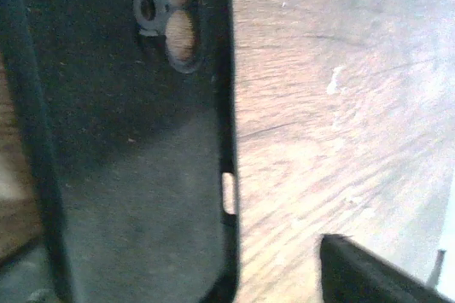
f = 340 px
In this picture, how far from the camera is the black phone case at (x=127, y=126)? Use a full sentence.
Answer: The camera is separated from the black phone case at (x=127, y=126) by 105 millimetres.
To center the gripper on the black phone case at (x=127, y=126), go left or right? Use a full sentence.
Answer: To center on the black phone case at (x=127, y=126), the arm must translate left.
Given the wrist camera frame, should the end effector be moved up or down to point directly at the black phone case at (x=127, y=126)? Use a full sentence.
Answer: In the wrist camera frame, the gripper points at the black phone case at (x=127, y=126) by going up.
